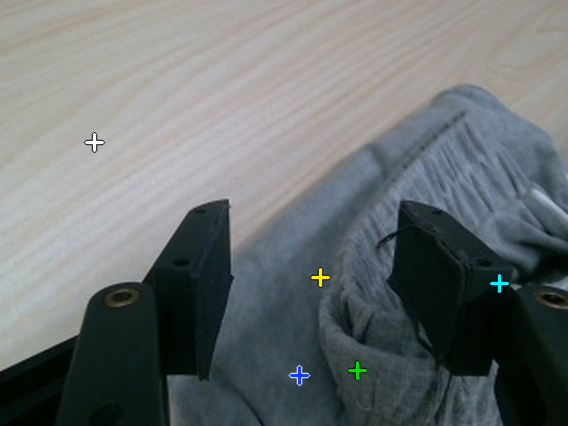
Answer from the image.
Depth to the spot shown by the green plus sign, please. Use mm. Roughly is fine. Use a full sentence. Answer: The image puts the spot shown by the green plus sign at a depth of 105mm.
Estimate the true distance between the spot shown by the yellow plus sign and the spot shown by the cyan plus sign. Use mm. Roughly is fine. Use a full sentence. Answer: Measured point to point, the spot shown by the yellow plus sign and the spot shown by the cyan plus sign are 82mm apart.
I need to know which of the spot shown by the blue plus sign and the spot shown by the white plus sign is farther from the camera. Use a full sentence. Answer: Of the spot shown by the blue plus sign and the spot shown by the white plus sign, the more remote from the camera is the spot shown by the white plus sign.
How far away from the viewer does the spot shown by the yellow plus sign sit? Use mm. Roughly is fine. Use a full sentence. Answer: The depth of the spot shown by the yellow plus sign is 145mm.
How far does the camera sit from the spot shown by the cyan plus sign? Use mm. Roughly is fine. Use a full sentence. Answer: The camera sees the spot shown by the cyan plus sign at a depth of 68mm.
